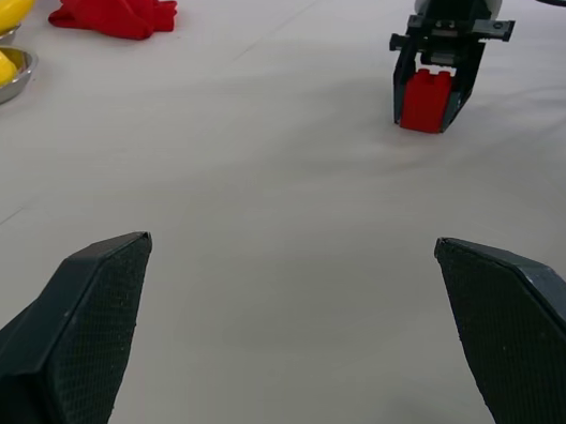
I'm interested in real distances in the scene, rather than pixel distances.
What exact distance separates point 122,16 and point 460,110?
424 millimetres

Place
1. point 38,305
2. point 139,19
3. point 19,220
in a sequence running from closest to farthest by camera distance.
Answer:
point 38,305 < point 19,220 < point 139,19

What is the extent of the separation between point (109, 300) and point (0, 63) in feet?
1.379

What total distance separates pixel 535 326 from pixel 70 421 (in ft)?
0.238

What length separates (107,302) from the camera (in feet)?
0.238

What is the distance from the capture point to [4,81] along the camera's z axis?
38.9cm

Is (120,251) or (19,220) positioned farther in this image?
(19,220)

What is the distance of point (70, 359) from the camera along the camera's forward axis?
0.059 metres

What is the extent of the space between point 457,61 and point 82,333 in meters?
0.344

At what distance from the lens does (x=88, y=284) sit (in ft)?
0.220

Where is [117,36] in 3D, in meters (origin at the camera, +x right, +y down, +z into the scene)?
(-0.220, -0.233, 0.554)

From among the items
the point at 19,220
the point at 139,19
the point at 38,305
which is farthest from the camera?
the point at 139,19

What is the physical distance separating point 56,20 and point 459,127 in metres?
0.558

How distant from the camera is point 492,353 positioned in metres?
0.077

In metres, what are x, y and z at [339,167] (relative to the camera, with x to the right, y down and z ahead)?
(0.041, -0.032, 0.310)

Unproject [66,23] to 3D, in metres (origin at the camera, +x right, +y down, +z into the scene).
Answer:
(-0.303, -0.266, 0.581)

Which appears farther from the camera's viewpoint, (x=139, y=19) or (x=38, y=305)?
(x=139, y=19)

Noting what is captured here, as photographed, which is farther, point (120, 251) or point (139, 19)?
point (139, 19)

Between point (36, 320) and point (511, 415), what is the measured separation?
0.257 feet

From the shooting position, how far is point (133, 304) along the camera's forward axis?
0.088m

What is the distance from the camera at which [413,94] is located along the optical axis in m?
0.337

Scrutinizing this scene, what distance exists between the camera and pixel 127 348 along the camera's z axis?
82mm

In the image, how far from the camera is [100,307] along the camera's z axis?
69 mm
